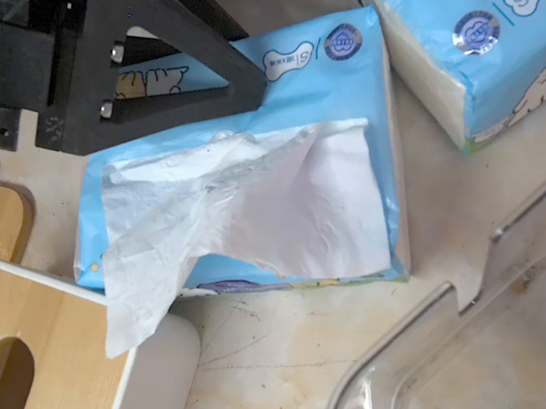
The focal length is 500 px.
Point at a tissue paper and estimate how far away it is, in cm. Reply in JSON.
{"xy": [273, 199], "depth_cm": 17.4}
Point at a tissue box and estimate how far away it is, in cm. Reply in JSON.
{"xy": [506, 16], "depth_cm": 17.8}
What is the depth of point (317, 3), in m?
0.28
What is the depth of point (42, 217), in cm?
30.6
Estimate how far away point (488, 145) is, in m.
0.23
